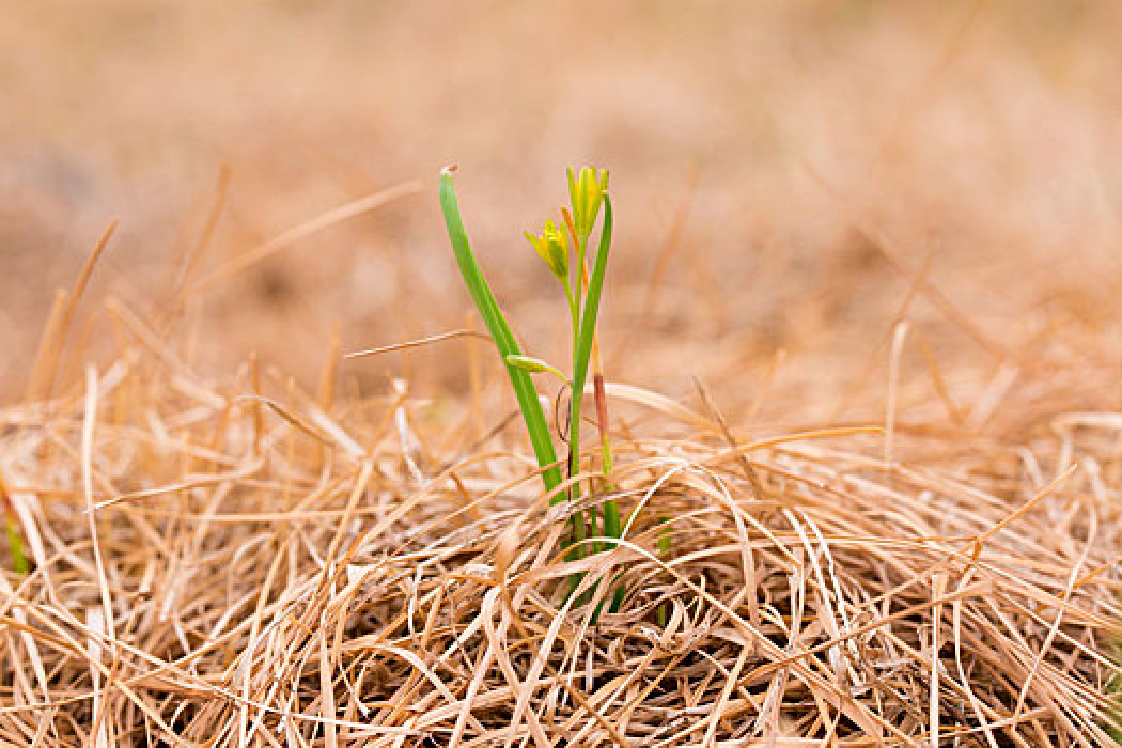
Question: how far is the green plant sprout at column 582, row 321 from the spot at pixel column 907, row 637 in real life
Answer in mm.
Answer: Around 121 mm.

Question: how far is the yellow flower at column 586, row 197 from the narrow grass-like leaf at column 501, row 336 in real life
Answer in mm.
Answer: Around 39 mm.

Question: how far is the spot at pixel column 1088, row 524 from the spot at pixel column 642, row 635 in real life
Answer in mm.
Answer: Around 169 mm.

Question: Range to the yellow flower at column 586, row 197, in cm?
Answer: Around 31.3 cm.

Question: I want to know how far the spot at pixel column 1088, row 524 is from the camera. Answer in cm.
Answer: Around 42.5 cm.

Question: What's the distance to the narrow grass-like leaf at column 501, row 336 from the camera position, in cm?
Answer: Around 32.4 cm.

